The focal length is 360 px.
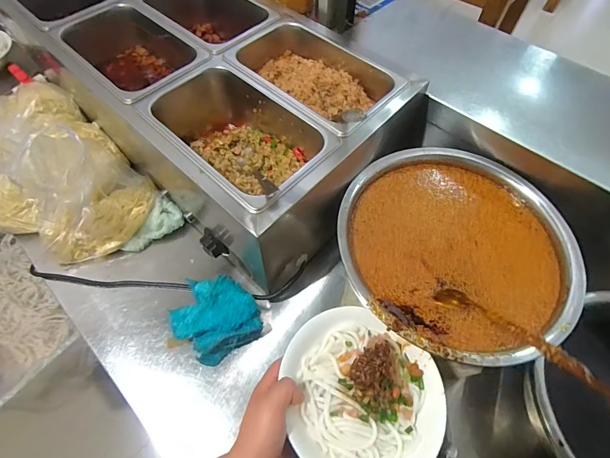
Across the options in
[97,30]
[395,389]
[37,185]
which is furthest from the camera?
[97,30]

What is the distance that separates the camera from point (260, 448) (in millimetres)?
353

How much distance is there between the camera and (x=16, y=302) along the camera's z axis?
3.088ft

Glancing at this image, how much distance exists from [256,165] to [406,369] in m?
0.341

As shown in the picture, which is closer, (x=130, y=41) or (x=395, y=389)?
(x=395, y=389)

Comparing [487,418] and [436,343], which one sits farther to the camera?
[487,418]

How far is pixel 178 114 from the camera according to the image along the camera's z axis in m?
0.554

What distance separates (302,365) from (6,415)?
1368 millimetres

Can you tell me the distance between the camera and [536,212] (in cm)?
52.4

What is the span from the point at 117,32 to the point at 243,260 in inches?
19.68

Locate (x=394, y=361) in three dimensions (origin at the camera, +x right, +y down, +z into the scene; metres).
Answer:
(0.100, 0.145, 0.419)

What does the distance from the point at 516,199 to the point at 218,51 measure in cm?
52.0

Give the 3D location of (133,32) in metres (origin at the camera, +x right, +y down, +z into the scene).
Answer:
(-0.335, -0.385, 0.660)

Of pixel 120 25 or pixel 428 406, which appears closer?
pixel 428 406

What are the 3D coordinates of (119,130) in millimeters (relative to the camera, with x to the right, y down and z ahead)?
(-359, -191, 668)

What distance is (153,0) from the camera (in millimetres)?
641

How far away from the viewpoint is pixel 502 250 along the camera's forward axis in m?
0.505

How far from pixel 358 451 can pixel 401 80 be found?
0.476m

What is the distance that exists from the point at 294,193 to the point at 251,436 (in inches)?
9.90

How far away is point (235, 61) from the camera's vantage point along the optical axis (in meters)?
0.550

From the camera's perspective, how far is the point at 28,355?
35.43 inches

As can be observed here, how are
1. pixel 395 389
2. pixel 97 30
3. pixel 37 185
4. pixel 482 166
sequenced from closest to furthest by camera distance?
pixel 395 389
pixel 37 185
pixel 482 166
pixel 97 30

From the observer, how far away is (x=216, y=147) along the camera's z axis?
1.831ft
